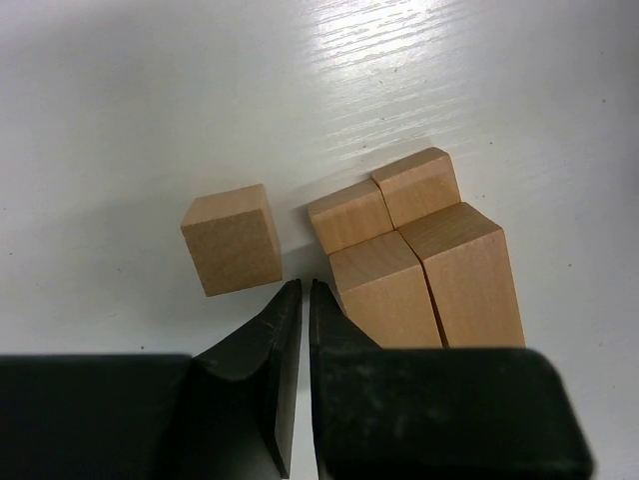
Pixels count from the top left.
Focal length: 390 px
Operator: In terms of distance to the camera, which is greater: the spot at (598,333) or the spot at (99,131)?
Robot: spot at (598,333)
Operator: How far from the camera would you say the spot at (491,57) is? (Unit: inches) Digits only.
Robot: 4.9
Operator: Find the difference in distance from the camera, the spot at (595,337) versus the spot at (467,108). (Unit: inches) Digits only.
Robot: 2.0
Operator: The spot at (176,91) and the spot at (154,327): which of them is farther from the lens?
Robot: spot at (154,327)
Operator: How far apart, point to point, are the spot at (154,327) and the spot at (598,333)? (Unit: inches) Digits only.
Robot: 7.8
Operator: Find the real distance, not the image one, between the spot at (99,131) and the spot at (595,337). (Unit: inches) Digits only.
Robot: 8.7
